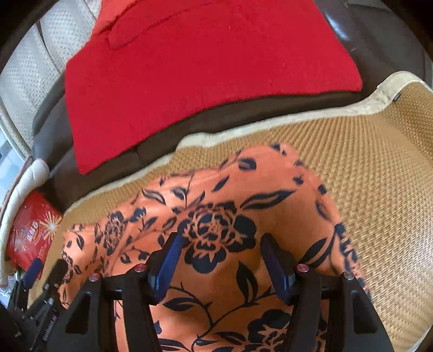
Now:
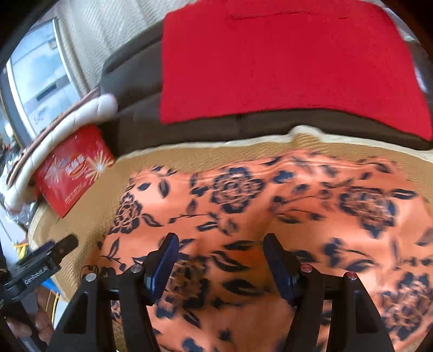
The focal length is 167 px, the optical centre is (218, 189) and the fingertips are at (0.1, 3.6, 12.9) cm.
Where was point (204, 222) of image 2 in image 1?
[98, 266]
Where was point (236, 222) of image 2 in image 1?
[109, 263]
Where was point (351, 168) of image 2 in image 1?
[206, 179]
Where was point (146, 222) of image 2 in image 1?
[76, 272]
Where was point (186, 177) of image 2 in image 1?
[92, 228]
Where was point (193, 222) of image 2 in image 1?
[94, 266]
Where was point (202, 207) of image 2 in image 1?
[99, 252]
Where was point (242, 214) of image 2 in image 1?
[112, 255]
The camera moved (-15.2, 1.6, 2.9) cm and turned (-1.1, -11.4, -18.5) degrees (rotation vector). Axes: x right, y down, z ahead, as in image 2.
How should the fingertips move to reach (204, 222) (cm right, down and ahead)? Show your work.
Same point in image 1: (98, 266)
Lens distortion: too large to triangulate
Estimated depth ≈ 19.4 cm
Right of the camera ≈ -1.6 cm
Down from the camera ≈ 4.0 cm
From the fingertips = (right, down, depth) - fingertips = (-1.6, 4.0, 19.4) - (0.1, 3.6, 12.9) = (-1.7, 0.4, 6.5) cm
Would closing now pinch that exact spot? no
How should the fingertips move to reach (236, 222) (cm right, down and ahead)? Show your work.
Same point in image 1: (109, 263)
Lens distortion: too large to triangulate
Estimated depth ≈ 17.9 cm
Right of the camera = (x - centre x) · depth / focal length = (236 - 218) · 17.9 / 167 = 1.9 cm
Down from the camera = (y - centre y) · depth / focal length = (222 - 189) · 17.9 / 167 = 3.5 cm
From the fingertips = (right, down, depth) - fingertips = (1.9, 3.5, 17.9) - (0.1, 3.6, 12.9) = (1.8, -0.1, 5.0) cm
Would closing now pinch that exact spot? no
